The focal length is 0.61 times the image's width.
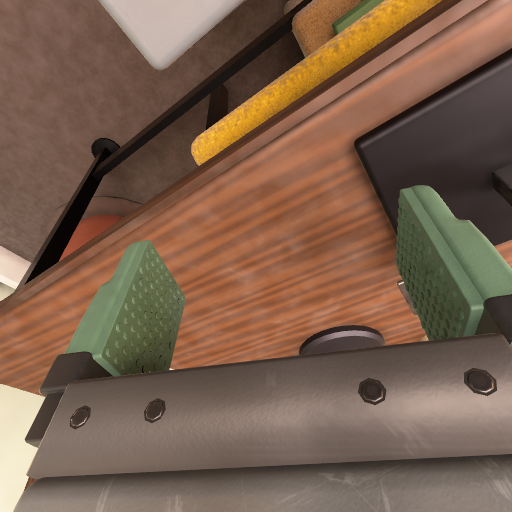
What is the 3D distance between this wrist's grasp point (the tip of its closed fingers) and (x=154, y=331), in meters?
0.056

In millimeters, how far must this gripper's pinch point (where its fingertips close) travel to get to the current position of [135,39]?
116

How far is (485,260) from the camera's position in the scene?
0.079 metres

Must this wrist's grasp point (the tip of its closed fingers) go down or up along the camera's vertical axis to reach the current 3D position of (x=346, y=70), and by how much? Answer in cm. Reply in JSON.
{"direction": "up", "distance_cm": 14.8}

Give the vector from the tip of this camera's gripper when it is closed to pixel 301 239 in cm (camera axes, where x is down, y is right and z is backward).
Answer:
(-1.8, 4.5, -24.1)

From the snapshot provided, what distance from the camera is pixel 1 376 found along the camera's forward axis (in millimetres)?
580

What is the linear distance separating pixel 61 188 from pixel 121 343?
50.55 inches

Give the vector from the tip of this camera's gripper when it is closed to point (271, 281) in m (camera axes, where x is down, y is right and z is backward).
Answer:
(0.036, 0.013, -0.294)

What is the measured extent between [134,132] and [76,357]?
3.564 feet

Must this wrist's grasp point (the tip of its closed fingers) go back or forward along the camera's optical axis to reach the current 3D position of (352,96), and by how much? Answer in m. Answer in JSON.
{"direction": "forward", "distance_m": 0.130}

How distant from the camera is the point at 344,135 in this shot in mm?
284

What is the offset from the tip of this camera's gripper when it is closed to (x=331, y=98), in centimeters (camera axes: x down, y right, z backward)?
(-12.8, 5.4, -13.0)

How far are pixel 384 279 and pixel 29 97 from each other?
43.37 inches

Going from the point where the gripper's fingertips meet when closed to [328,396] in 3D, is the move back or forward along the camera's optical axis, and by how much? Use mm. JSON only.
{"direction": "back", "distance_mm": 72}

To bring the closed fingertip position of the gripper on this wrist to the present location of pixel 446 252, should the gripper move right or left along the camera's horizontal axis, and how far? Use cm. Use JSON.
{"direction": "right", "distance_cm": 4.3}

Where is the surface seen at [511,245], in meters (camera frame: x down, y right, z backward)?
(-0.013, 0.320, -0.398)

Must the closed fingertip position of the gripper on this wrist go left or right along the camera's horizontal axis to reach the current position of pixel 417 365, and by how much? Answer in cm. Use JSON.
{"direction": "right", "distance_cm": 2.2}

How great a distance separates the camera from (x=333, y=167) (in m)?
0.307

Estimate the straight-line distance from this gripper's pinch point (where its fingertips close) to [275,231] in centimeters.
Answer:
23.2

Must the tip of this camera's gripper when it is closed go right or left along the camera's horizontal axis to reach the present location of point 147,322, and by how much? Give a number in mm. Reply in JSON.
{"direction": "left", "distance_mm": 48}
